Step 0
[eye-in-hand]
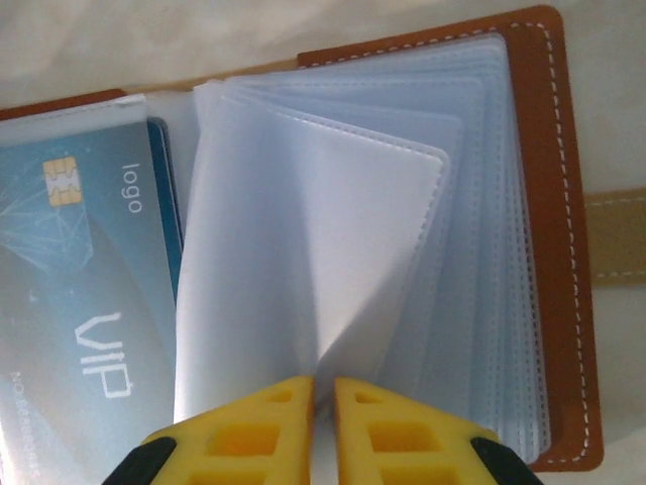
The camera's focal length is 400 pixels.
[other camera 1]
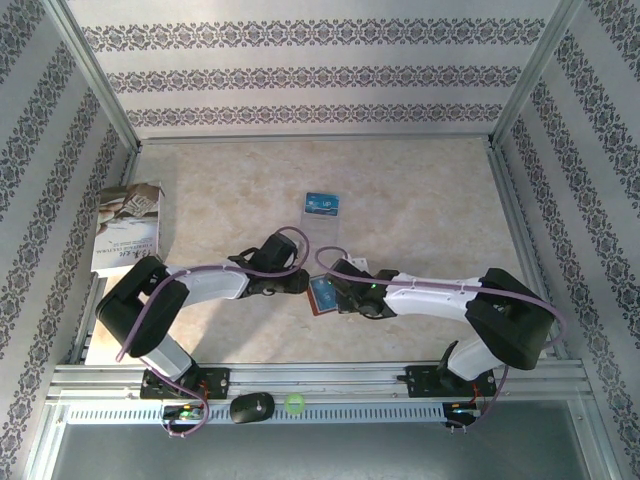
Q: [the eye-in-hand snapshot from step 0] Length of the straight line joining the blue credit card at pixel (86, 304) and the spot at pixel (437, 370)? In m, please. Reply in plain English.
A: The segment joining the blue credit card at pixel (86, 304) and the spot at pixel (437, 370) has a length of 0.084 m.
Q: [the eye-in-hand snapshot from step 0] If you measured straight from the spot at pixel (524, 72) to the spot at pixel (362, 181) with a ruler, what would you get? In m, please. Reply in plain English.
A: The vector from the spot at pixel (524, 72) to the spot at pixel (362, 181) has a length of 0.046 m.
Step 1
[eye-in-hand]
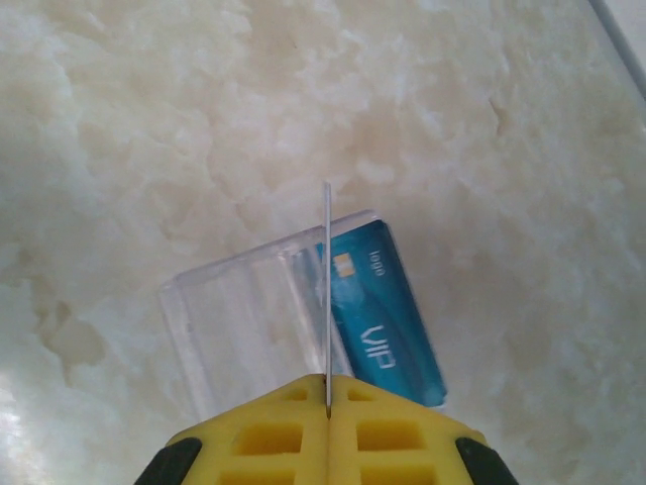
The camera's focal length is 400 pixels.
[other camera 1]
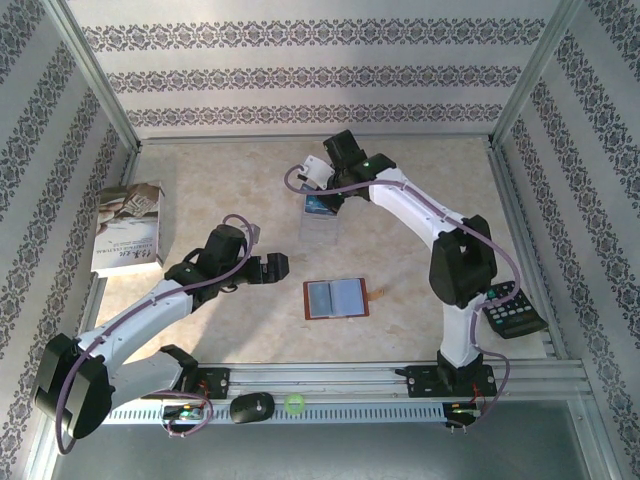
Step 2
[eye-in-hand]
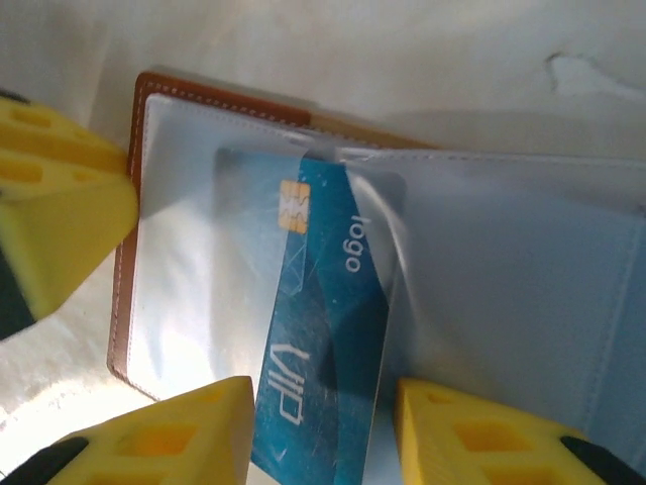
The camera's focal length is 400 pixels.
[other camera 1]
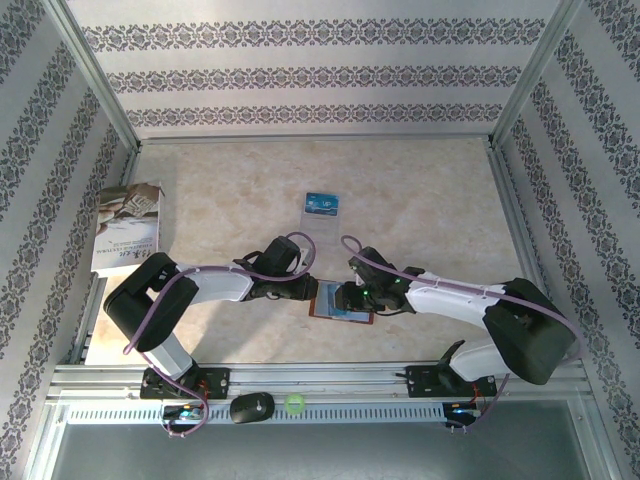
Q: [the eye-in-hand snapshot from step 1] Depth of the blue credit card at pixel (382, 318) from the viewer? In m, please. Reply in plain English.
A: The blue credit card at pixel (382, 318) has a depth from the camera of 0.191 m.
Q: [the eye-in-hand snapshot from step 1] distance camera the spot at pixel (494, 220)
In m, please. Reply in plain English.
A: The photo places the spot at pixel (494, 220) at a depth of 0.273 m.
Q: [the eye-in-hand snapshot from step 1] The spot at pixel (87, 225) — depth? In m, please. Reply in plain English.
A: The estimated depth of the spot at pixel (87, 225) from the camera is 0.226 m.
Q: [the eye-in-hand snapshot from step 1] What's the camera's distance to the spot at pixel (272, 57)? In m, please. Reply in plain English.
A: The spot at pixel (272, 57) has a depth from the camera of 0.260 m.
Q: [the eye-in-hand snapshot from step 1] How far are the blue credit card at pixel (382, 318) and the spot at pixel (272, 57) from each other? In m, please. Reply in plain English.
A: The 3D distance between the blue credit card at pixel (382, 318) and the spot at pixel (272, 57) comes to 0.184 m.
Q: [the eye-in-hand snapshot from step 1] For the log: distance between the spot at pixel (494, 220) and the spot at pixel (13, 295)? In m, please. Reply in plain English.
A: The straight-line distance between the spot at pixel (494, 220) and the spot at pixel (13, 295) is 0.296 m.
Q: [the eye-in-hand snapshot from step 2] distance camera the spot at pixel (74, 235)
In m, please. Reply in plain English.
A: Looking through the camera, the spot at pixel (74, 235) is about 0.099 m away.
